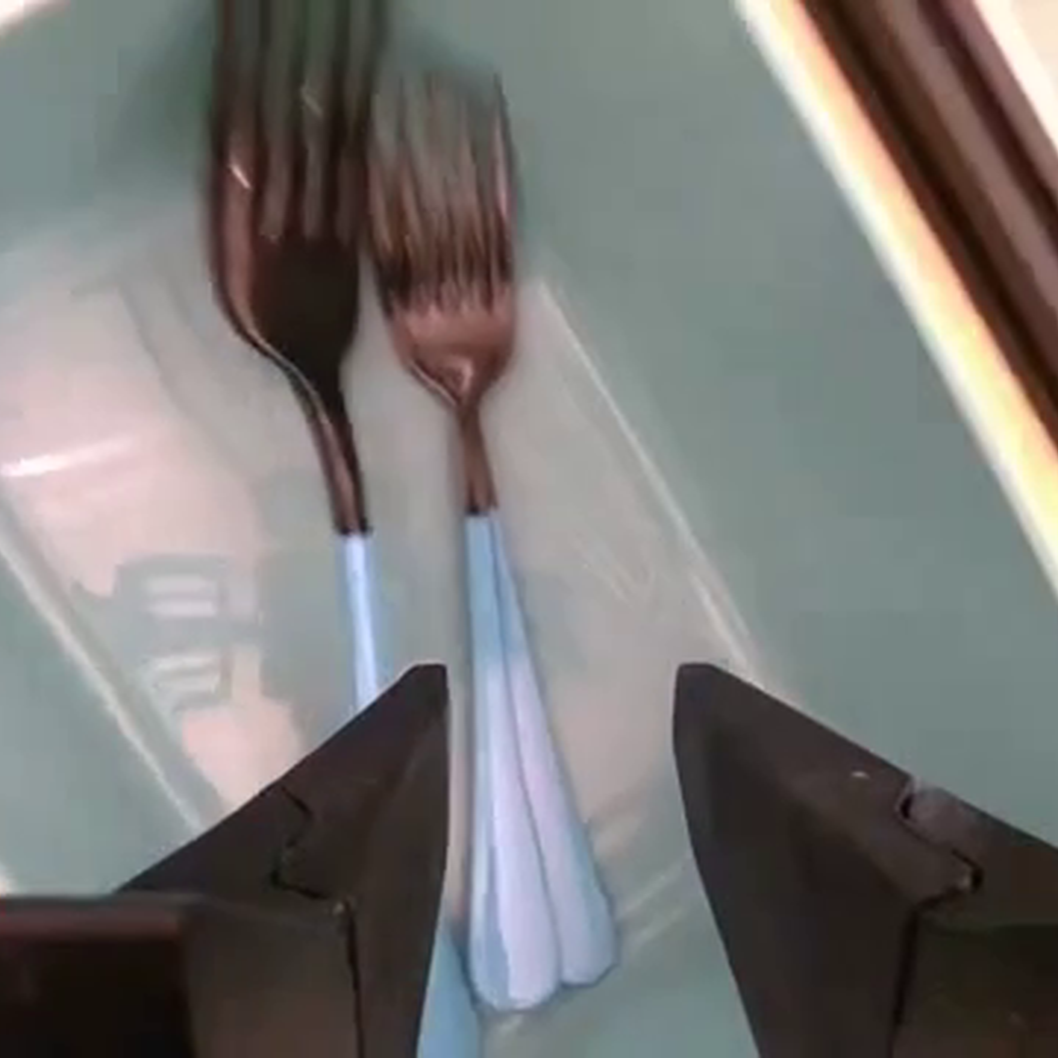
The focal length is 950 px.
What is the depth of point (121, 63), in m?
0.179
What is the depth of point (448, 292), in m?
0.172
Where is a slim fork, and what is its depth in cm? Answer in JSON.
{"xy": [542, 930], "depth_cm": 18.0}
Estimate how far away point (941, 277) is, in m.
0.192
